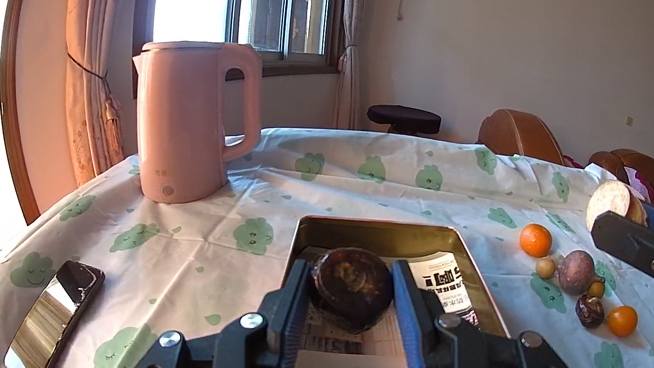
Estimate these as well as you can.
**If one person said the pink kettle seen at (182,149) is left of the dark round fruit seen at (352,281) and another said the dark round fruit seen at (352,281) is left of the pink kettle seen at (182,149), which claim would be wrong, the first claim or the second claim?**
The second claim.

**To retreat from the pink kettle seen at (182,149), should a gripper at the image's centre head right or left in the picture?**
Right.

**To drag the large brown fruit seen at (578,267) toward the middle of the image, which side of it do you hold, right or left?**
Left.

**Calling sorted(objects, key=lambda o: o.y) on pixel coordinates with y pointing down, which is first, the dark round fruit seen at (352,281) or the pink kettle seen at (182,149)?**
The pink kettle.

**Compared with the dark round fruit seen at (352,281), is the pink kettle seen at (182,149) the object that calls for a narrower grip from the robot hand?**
No.

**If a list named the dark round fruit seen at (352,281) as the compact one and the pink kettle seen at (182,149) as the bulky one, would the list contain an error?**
No.

